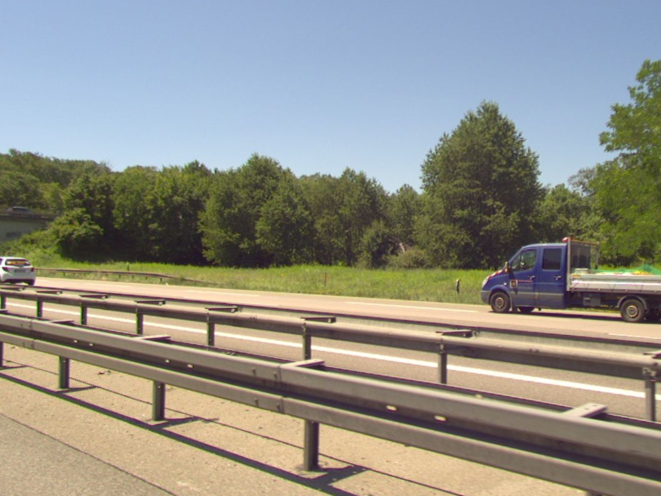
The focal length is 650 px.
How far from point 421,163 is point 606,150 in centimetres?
2497

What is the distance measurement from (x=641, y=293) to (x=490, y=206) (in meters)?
35.9

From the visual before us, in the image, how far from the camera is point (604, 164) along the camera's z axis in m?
28.7

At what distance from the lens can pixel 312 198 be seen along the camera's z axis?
79.0 metres

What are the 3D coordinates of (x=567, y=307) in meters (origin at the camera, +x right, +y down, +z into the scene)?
(7.15, 1.74, 19.16)

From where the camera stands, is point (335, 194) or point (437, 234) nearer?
point (437, 234)

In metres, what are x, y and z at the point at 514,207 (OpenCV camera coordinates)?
(15.36, -3.22, 53.15)

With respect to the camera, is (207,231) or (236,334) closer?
(236,334)

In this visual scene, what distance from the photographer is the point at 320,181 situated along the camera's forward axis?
7982 cm

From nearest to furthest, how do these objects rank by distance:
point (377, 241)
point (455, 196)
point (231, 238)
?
point (455, 196) < point (377, 241) < point (231, 238)

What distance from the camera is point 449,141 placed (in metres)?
58.2

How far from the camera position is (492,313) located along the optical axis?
2202 centimetres

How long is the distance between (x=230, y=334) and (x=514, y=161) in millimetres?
44994

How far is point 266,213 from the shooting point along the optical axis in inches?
2874

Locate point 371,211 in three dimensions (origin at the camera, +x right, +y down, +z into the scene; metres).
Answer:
(5.04, -4.21, 78.32)

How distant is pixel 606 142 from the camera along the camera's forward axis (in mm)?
35504

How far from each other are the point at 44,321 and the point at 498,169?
43912mm

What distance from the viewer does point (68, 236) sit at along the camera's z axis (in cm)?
8081

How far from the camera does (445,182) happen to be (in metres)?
57.2

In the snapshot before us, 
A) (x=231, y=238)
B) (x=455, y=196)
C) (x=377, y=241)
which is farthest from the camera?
(x=231, y=238)

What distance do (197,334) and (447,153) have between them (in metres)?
45.2

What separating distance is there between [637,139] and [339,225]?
50338 mm

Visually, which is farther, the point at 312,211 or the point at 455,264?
the point at 312,211
